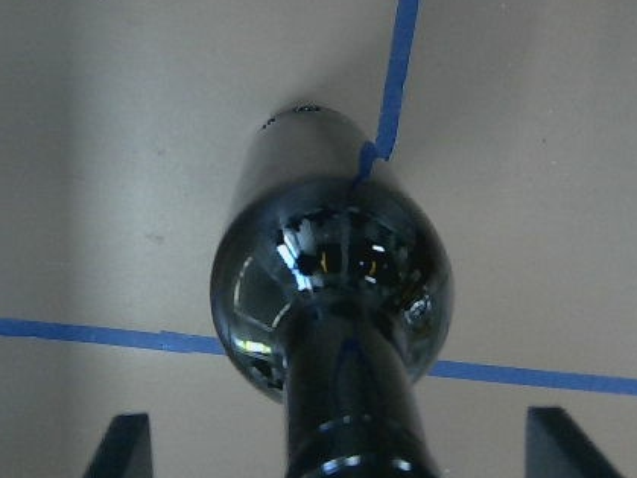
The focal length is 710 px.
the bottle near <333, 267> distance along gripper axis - 2.7 cm.
